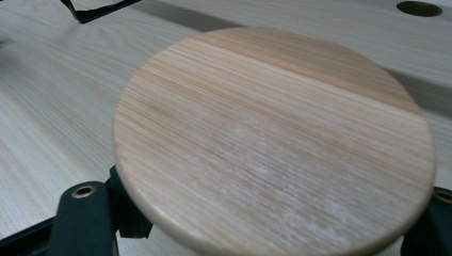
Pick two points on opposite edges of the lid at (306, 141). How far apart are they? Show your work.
True span ≈ 9.4 cm
Edge pixels: (114, 141), (432, 141)
Span in the image = 432 − 114 = 318 px
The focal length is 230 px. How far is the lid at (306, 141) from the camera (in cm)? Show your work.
Distance from the camera = focal length × true span / span in the image = 230 × 9.4 / 318 = 6.8 cm
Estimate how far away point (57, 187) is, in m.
0.145
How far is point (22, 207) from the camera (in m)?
0.137
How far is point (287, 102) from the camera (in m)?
0.077
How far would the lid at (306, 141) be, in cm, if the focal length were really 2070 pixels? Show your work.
Distance from the camera = focal length × true span / span in the image = 2070 × 9.4 / 318 = 61.2 cm
